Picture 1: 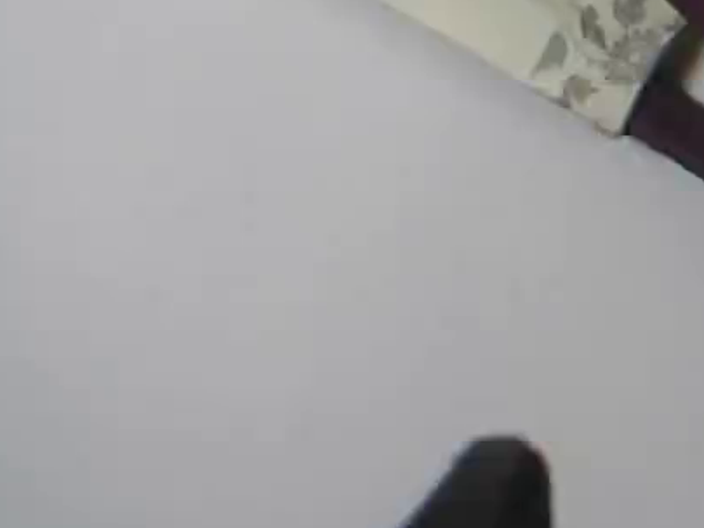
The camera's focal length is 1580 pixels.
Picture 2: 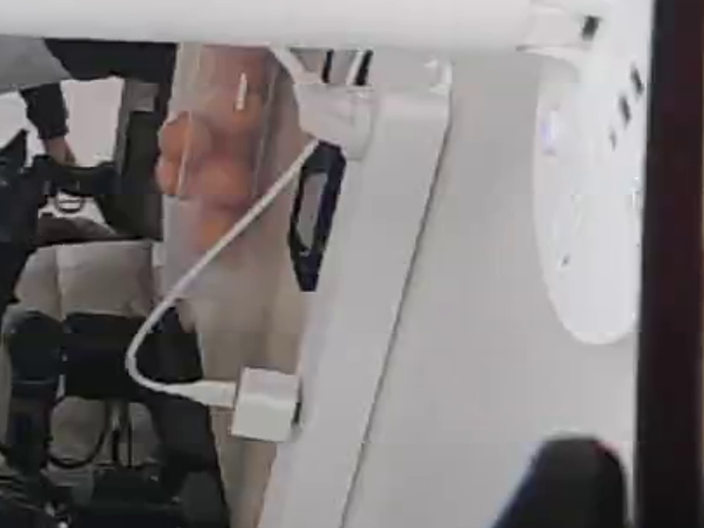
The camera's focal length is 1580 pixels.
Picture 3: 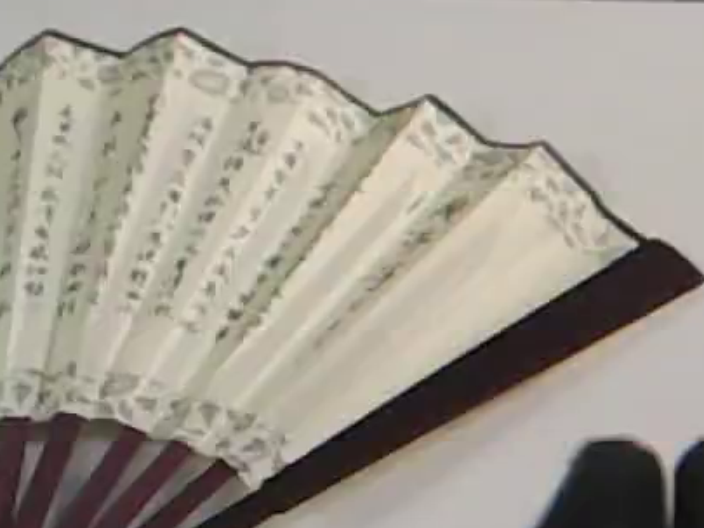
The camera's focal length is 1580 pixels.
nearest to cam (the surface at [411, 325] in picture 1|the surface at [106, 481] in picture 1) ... surface at [411, 325] in picture 1
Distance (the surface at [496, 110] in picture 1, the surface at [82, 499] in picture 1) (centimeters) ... 12.9
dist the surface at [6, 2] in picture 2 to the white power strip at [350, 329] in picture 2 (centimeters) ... 47.0
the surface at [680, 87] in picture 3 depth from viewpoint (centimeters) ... 71.0
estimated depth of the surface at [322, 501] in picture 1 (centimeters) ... 29.3
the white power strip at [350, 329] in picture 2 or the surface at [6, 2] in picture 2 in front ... surface at [6, 2] in picture 2
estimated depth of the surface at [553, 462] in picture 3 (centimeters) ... 58.0
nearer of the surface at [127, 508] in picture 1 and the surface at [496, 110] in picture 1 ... surface at [496, 110] in picture 1
